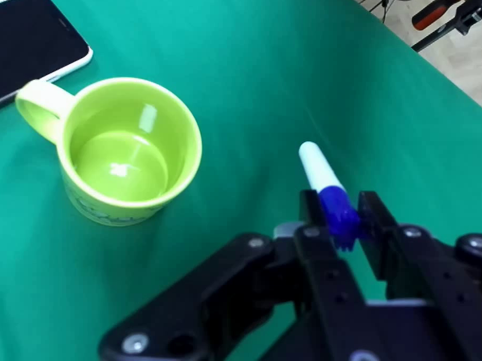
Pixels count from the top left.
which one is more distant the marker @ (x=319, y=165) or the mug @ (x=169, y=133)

mug

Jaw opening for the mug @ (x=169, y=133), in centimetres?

8.2

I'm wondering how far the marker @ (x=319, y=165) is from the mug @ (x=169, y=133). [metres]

0.138

